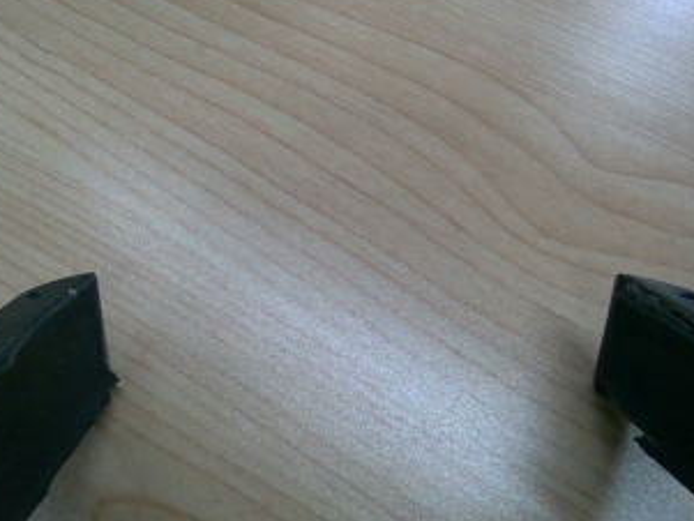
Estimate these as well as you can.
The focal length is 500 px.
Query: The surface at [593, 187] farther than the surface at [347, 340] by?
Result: 21 mm
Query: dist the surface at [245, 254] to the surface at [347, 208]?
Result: 26 mm
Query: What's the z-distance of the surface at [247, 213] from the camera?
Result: 115 mm
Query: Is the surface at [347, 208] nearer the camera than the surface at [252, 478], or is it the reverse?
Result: The surface at [252, 478]
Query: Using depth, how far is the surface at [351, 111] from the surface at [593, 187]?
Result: 61 mm
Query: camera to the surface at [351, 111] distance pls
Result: 129 mm
